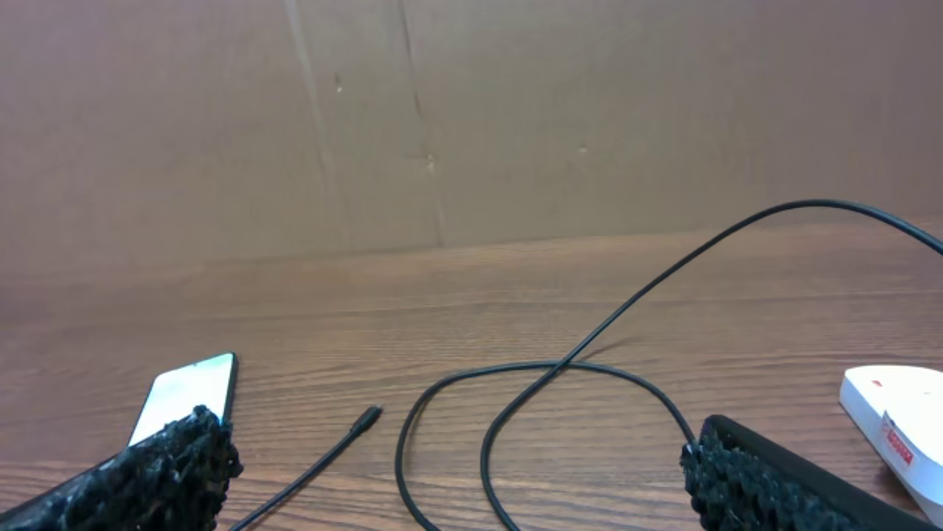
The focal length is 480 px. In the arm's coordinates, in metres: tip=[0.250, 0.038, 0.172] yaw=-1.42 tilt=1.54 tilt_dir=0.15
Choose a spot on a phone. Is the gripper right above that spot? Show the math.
Phone: at (198, 384)
Spot straight below the gripper: below the image
Offset right in the image: about -0.274 m
Offset up in the image: about 0.268 m
Image right, in the arm's axes = (cos(yaw), sin(yaw)) = (cos(-1.42), sin(-1.42)) = (0.150, -0.989)
Image up, in the arm's axes = (-sin(yaw), cos(yaw)) = (0.989, 0.150)
Move = offset right * image right + offset up * image up = -0.274 * (0.150, -0.989) + 0.268 * (0.989, 0.150) = (0.224, 0.311) m
New position = tip + move = (0.250, 0.038) + (0.224, 0.311) = (0.474, 0.349) m
Distance to move = sqrt(0.224^2 + 0.311^2) = 0.383 m
Lined up (within 0.02 m)? 0.383 >= 0.02, so no
